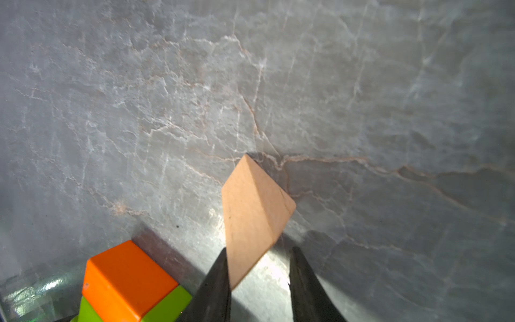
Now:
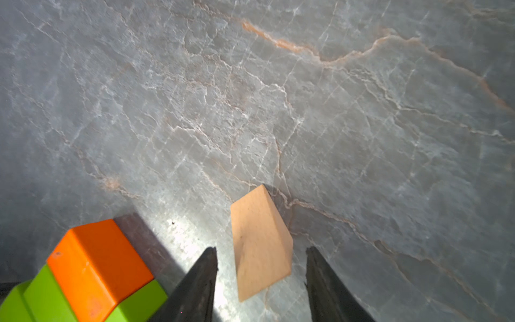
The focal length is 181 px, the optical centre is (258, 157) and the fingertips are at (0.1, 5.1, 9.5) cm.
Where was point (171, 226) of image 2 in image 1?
[177, 230]
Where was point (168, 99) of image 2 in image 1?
[137, 107]
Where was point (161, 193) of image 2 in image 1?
[160, 201]
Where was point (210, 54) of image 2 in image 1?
[156, 41]
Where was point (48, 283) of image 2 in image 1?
[89, 311]
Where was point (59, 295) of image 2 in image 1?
[99, 320]
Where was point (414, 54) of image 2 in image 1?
out of view
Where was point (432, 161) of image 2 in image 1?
[452, 28]
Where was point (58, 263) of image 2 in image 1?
[89, 293]
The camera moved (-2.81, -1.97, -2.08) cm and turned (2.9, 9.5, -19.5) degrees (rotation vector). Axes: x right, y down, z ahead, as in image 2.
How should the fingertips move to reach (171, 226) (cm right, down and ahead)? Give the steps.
Same point in image 1: (177, 230)
Lens distortion: small
Corrected for the turn = (177, 230) rotated by (-2.9, -9.5, 19.5) degrees = (111, 208)
Disparity in x = 111 - 171 = -60 px
Pixels from centre = 111 - 258 = -147 px
Depth = (focal length · move right - pixels from centre · move ahead) / disparity = (181 · (-2.81) - (-147) · (-2.08)) / (-60) = (-508.61 - 305.76) / (-60) = -814.37 / (-60) = 13.6 cm
Right of the camera ≈ -6.5 cm
Down from the camera ≈ 4.9 cm
Offset = (right, down, depth) - fingertips = (-6.5, 4.9, 13.6) - (0.1, 5.1, 9.5) = (-6.6, -0.2, 4.1) cm
Is that point where the fingertips would close? no
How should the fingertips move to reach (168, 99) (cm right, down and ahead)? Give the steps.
Same point in image 1: (137, 107)
Lens distortion: small
Corrected for the turn = (137, 107) rotated by (-2.9, -9.5, 19.5) degrees = (118, 64)
Disparity in x = 118 - 168 = -50 px
Pixels from centre = 118 - 258 = -140 px
Depth = (focal length · move right - pixels from centre · move ahead) / disparity = (181 · (-2.81) - (-140) · (-2.08)) / (-50) = (-508.61 - 291.2) / (-50) = -799.81 / (-50) = 16.0 cm
Right of the camera ≈ -7.9 cm
Down from the camera ≈ -4.7 cm
Offset = (right, down, depth) - fingertips = (-7.9, -4.7, 16.0) - (0.1, 5.1, 9.5) = (-8.0, -9.8, 6.5) cm
Is that point where the fingertips would close? no
